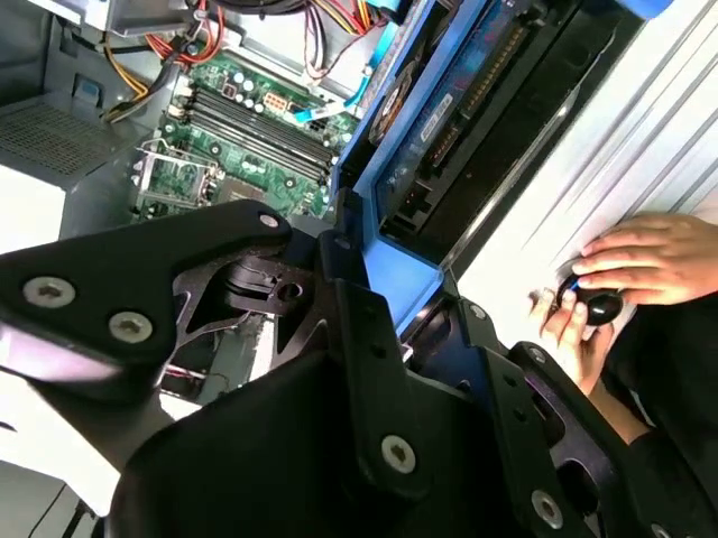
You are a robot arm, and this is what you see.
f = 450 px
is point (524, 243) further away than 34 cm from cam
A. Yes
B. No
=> A. Yes
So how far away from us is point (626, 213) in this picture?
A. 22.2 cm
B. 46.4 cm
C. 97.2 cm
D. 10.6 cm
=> B. 46.4 cm
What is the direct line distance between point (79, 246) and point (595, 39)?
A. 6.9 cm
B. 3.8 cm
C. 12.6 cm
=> C. 12.6 cm
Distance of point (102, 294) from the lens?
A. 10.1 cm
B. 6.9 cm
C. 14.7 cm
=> B. 6.9 cm
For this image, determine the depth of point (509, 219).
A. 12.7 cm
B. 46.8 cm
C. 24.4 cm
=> B. 46.8 cm
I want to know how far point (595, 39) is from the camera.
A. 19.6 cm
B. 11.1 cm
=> B. 11.1 cm
